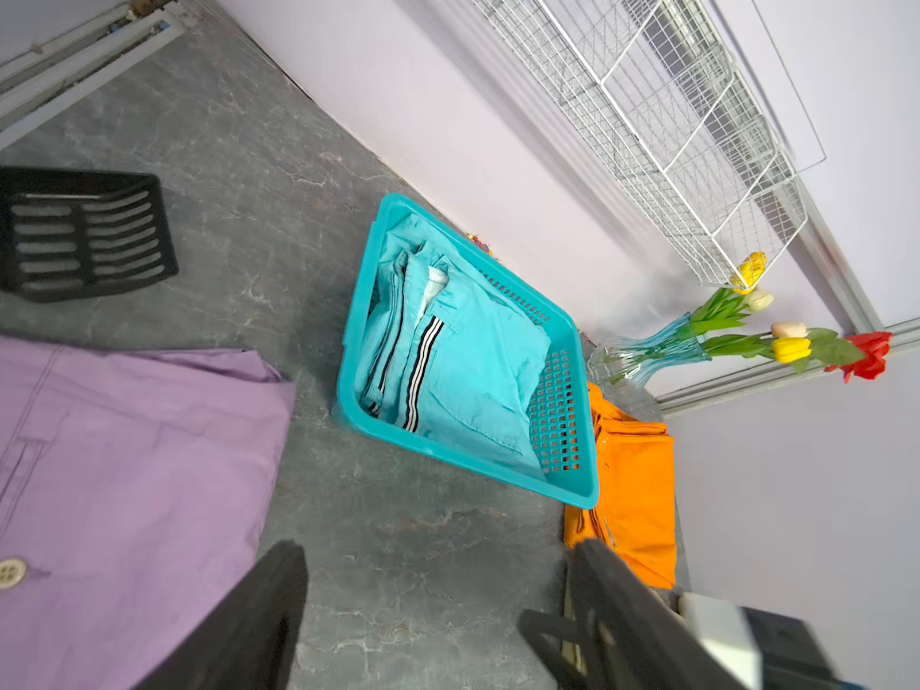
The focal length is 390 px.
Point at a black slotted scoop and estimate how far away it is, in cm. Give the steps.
Location: (73, 233)
Opposite edges: (27, 167), (27, 299)
Size in the image = 299 - 167 = 132 px
Actual size ≈ 10.3 cm
Distance = focal length * actual size / size in the image = 390 * 10.3 / 132 = 30.4 cm
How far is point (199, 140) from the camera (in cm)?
42.4
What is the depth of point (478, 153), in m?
0.599
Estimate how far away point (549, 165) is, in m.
0.599
